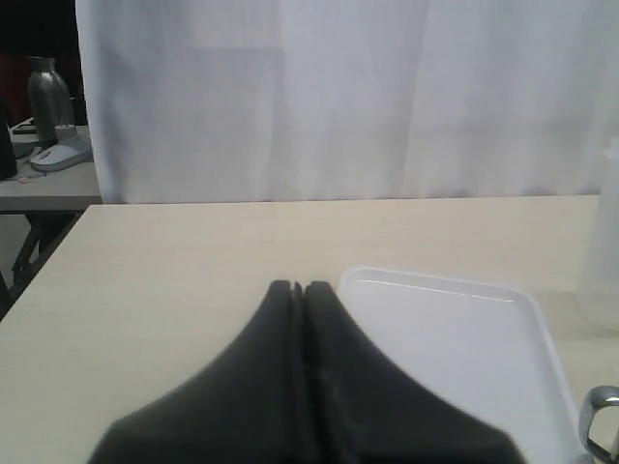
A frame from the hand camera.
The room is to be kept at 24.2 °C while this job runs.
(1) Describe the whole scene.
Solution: A light wooden-looking table holds a shallow white tray, with a whitish upright object and a shiny curved metal piece at the right. A pale hanging sheet stands behind the table, and a grey bottle sits on another surface at the upper left. The dark gripper comes in from the bottom of the view.
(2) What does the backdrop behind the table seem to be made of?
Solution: It seems to be made of thin fabric.
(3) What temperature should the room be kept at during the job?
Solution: 24.2 °C
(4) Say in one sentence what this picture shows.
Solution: A dark gripper reaches over a pale tabletop, with other items around the edges of the view.
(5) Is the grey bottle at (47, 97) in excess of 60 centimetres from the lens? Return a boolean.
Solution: true
